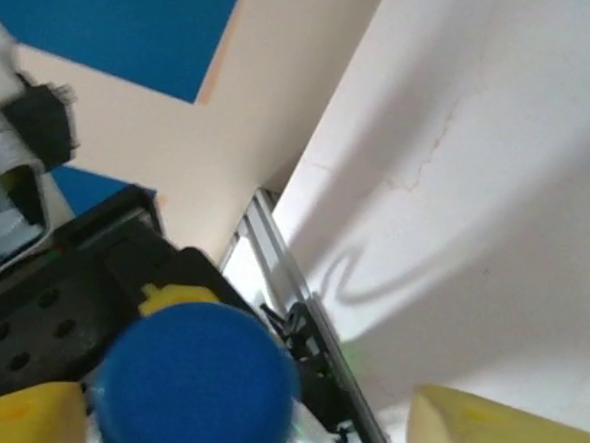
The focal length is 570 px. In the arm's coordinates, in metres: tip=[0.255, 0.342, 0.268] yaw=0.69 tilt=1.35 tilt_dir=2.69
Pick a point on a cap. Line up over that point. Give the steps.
Cap: at (193, 417)
Spot straight below the gripper: (248, 411)
Error right in the image ≈ 0.006 m (as if seen from straight overhead; perspective puts the point's pixel left of the landing spot)
Error up in the image ≈ -0.004 m
Image right, in the arm's axes = (cos(yaw), sin(yaw)) = (cos(0.69), sin(0.69)) = (0.771, 0.637)
Image up, in the arm's axes = (-sin(yaw), cos(yaw)) = (-0.637, 0.771)
Move = error right × image right + error up × image up = 0.006 × (0.771, 0.637) + (-0.004) × (-0.637, 0.771) = (0.007, 0.001) m
Target = tip + move = (0.255, 0.342) + (0.007, 0.001) = (0.262, 0.343) m
Length of the move = √(0.007² + 0.001²) = 0.007 m
Lined up before moving (within 0.02 m)? 0.007 < 0.02, so yes
